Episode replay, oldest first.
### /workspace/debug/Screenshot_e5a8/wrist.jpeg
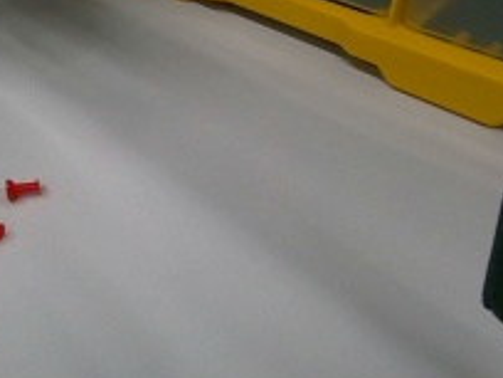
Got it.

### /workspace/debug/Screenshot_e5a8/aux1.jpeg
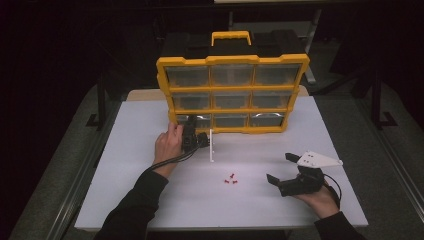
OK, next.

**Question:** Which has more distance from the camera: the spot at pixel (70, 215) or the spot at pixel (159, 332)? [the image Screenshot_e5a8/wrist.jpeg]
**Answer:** the spot at pixel (70, 215)

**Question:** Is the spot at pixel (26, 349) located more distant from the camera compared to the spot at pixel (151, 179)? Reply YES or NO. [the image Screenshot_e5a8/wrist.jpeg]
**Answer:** NO

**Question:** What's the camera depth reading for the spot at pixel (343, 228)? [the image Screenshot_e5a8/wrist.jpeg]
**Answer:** 205 mm

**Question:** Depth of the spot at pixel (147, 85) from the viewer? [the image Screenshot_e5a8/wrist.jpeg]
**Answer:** 266 mm

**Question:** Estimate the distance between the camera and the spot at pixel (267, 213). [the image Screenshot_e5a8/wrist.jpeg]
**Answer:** 209 mm

